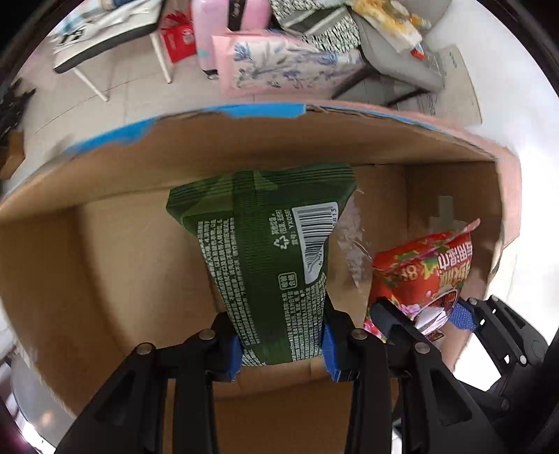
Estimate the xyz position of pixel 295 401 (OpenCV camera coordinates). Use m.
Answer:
(0.017, 0.186, 0.191)

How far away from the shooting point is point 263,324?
0.281ft

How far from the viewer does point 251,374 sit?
0.205m

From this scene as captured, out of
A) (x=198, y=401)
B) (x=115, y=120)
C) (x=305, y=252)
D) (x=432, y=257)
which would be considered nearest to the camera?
(x=198, y=401)

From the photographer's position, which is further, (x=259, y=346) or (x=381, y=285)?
(x=381, y=285)

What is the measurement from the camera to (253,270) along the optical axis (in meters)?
0.077

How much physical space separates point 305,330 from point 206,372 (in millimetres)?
48

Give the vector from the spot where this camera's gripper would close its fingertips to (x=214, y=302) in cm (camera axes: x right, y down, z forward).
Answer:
(-5.9, 2.4, 4.9)

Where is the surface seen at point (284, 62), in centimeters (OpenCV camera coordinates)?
(1.0, -56.8, 52.9)

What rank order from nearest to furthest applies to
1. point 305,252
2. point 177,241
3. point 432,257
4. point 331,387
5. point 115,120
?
point 305,252, point 432,257, point 177,241, point 331,387, point 115,120

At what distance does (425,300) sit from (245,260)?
0.104m

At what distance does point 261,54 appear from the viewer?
471 mm

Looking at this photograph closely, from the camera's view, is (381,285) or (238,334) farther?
(381,285)

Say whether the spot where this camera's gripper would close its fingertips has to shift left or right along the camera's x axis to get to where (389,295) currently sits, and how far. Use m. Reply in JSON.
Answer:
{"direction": "right", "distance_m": 0.064}

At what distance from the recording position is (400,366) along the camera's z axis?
0.062 metres

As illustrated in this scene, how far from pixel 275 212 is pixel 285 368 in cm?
20.9

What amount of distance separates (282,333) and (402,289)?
0.229 feet

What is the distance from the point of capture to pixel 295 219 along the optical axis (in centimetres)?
7.8

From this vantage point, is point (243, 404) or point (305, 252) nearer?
point (305, 252)

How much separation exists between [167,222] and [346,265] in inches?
6.48

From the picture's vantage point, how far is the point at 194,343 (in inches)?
2.85

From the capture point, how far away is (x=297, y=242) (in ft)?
0.253

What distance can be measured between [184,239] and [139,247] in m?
0.043

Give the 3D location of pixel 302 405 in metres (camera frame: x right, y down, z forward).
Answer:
(0.023, 0.186, 0.183)

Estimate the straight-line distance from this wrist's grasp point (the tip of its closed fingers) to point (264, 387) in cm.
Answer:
16.6

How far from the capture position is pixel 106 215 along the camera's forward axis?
0.456 ft

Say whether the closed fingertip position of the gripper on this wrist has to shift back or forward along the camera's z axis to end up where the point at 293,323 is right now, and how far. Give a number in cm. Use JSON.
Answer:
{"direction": "back", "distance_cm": 4.3}
